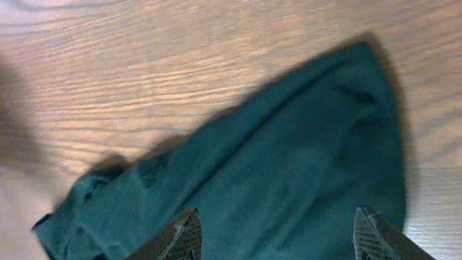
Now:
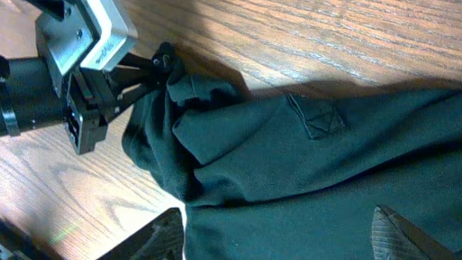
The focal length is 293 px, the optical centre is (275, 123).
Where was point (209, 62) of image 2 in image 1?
[95, 160]
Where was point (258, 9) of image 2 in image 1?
[108, 110]
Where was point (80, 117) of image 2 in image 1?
moved
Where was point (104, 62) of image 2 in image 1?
moved
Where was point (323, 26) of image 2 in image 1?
[147, 105]
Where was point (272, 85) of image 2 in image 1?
[137, 158]
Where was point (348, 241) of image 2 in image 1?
hidden
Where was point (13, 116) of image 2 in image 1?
moved
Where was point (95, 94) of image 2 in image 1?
moved
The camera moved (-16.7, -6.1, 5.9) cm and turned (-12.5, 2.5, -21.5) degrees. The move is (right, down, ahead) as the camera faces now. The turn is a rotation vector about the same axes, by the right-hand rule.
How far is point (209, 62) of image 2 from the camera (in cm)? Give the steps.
In image 1: (95, 160)
Lens distortion: small
Without the rotation = (95, 160) rotated by (12.5, -2.5, 21.5) degrees = (84, 23)
Disparity in x = 84 - 209 = -125 px
Pixels from centre = 84 - 275 = -191 px
Depth = (focal length × move right - pixels from centre × move ahead) / disparity = (293 × (-16.7) - (-191) × 5.9) / (-125) = (-4893.1 - (-1126.9)) / (-125) = -3766.2 / (-125) = 30.1 cm
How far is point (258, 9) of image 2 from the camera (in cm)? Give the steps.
In image 1: (108, 110)
Lens distortion: small
Without the rotation = (108, 110) rotated by (12.5, -2.5, 21.5) degrees = (111, -25)
Disparity in x = 111 - 258 = -147 px
Pixels from centre = 111 - 275 = -164 px
Depth = (focal length × move right - pixels from centre × move ahead) / disparity = (293 × (-16.7) - (-164) × 5.9) / (-147) = (-4893.1 - (-967.6)) / (-147) = -3925.5 / (-147) = 26.7 cm
